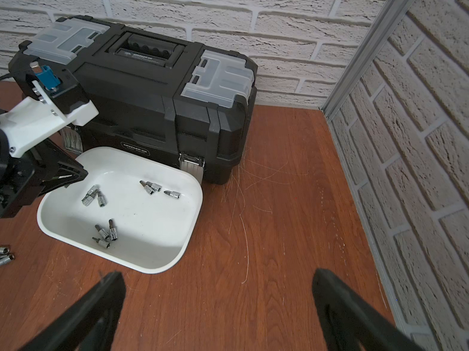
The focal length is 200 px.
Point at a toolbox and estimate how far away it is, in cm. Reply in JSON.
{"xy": [170, 91], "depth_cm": 30.9}
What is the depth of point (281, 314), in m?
0.33
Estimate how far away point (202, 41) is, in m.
0.49
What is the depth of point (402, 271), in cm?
37.4
